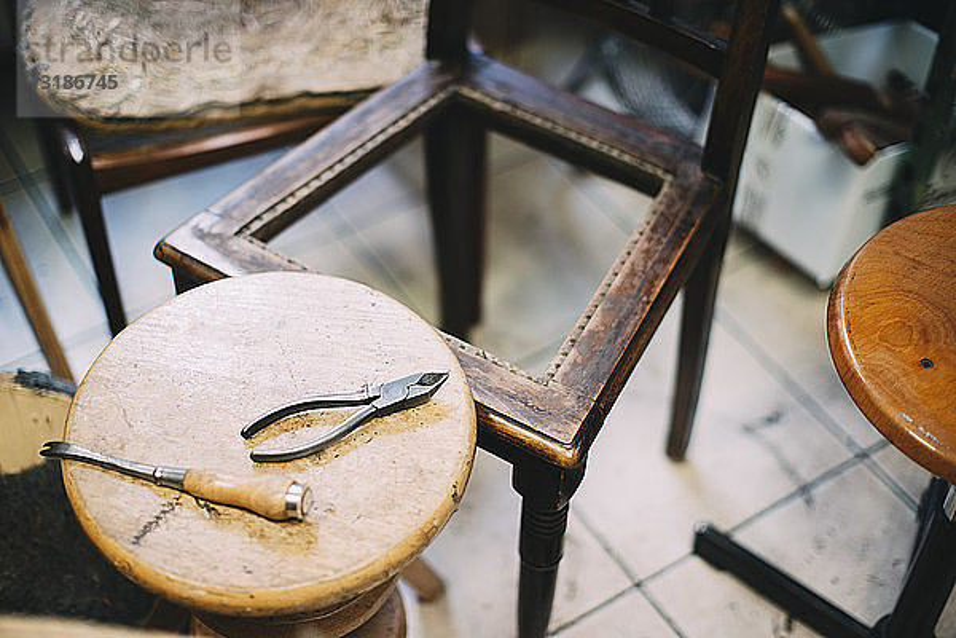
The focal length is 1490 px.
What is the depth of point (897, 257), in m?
1.276
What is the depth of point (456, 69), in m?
1.561
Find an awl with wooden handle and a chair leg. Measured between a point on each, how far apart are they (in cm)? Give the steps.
Awl with wooden handle: pixel (203, 482), depth ≈ 112.7 cm
Chair leg: pixel (693, 340), depth ≈ 159.7 cm
Difference across the image ≈ 45.1 cm
Depth difference = 159.7 - 112.7 = 47.0 cm
Distance = sqrt(difference across the image^2 + depth difference^2) = sqrt(45.1^2 + 47.0^2) = 65.1 cm
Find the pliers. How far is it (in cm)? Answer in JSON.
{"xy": [368, 410], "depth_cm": 117.9}
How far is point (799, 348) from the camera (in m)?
1.886
